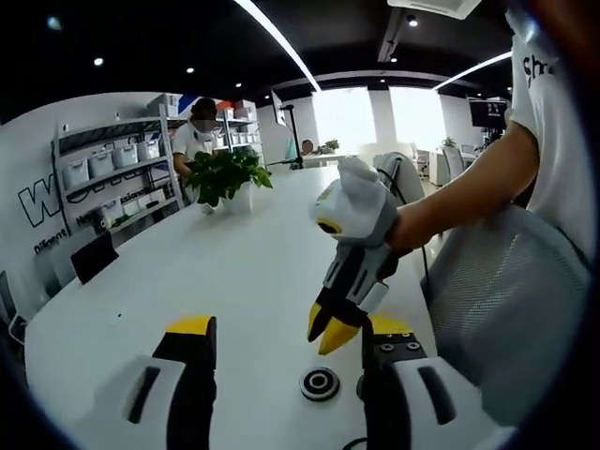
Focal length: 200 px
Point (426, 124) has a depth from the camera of 430 centimeters.
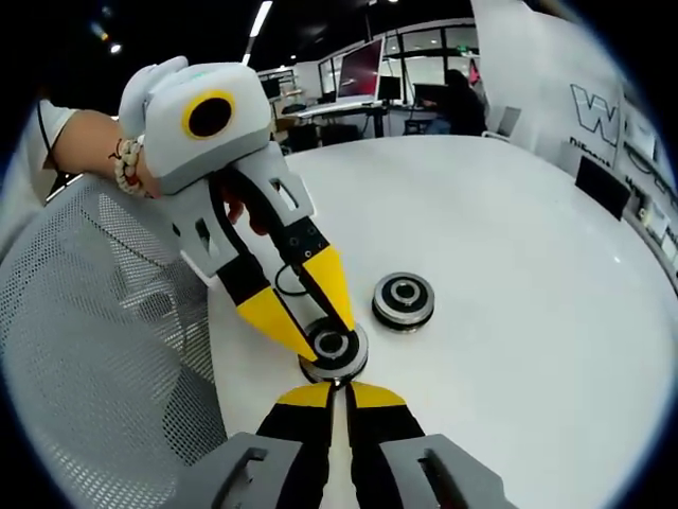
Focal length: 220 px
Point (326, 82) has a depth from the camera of 391 centimeters.
